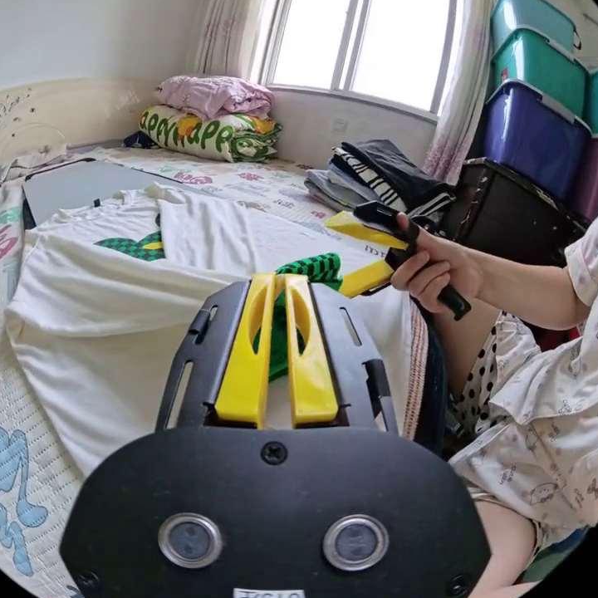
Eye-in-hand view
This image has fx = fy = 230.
Of the two, the point at x=198, y=138 and the point at x=148, y=183, the farther is the point at x=198, y=138.
Along the camera's viewing axis, the point at x=85, y=365 is 0.23 metres out.
The nearer to the camera, of the point at x=154, y=379 and the point at x=350, y=101, is the point at x=154, y=379.
The camera sees the point at x=251, y=77 at a depth of 1.65 metres.
The image puts the point at x=281, y=169 at a depth of 1.72 metres.
The vector from the point at x=281, y=169 to the point at x=350, y=101 has a length of 0.86 metres.
A string stretched from the point at x=251, y=77 to the point at x=148, y=183 would measure 1.98 metres.
